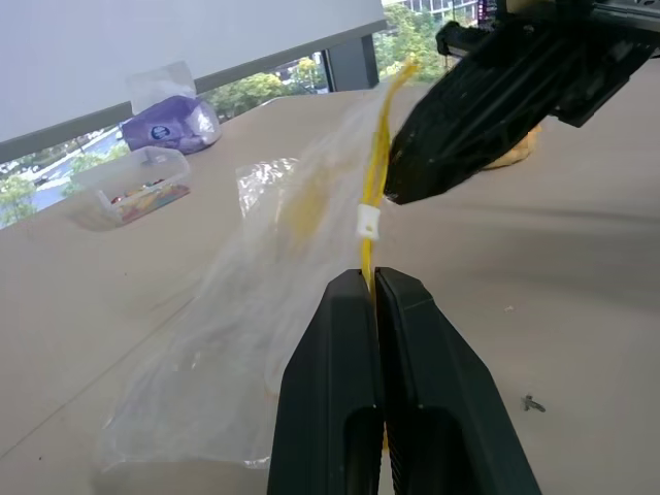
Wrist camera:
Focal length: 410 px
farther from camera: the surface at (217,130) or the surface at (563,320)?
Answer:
That's the surface at (217,130).
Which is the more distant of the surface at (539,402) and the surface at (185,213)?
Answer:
The surface at (185,213) is the farther one.
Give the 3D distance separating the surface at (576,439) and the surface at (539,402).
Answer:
They're about 0.7 inches apart.
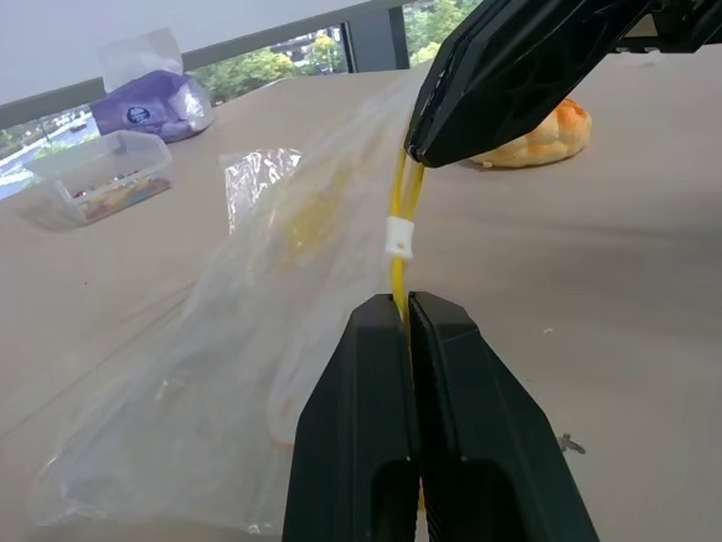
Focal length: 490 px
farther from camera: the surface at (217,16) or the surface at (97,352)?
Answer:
That's the surface at (217,16).
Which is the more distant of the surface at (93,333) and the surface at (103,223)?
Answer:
The surface at (103,223) is the farther one.
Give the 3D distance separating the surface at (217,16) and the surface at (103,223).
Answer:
They're about 23.3 inches apart.
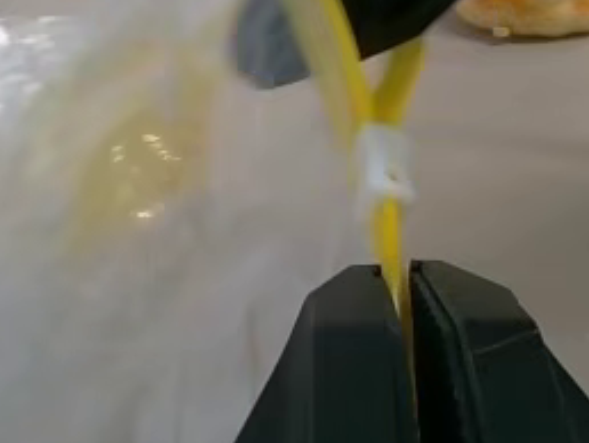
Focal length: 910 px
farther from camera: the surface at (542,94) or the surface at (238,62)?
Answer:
That's the surface at (542,94).
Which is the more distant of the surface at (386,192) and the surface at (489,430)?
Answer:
The surface at (386,192) is the farther one.
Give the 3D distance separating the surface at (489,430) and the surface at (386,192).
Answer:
They're about 2.0 inches apart.
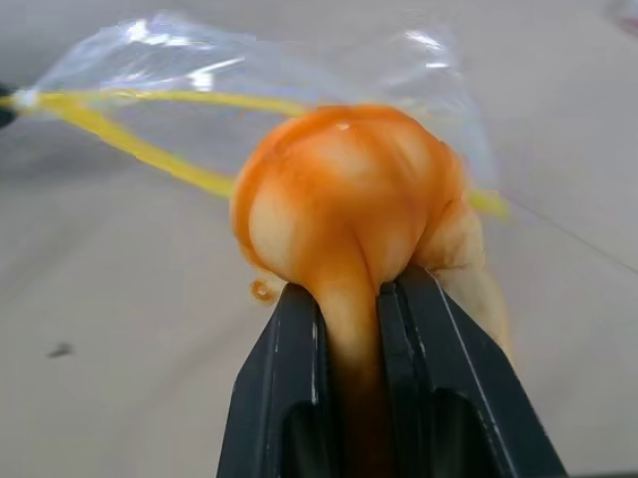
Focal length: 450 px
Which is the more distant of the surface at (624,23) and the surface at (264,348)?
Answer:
The surface at (624,23) is the farther one.
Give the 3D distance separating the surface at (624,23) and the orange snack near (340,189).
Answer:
They're about 13.8 inches apart.
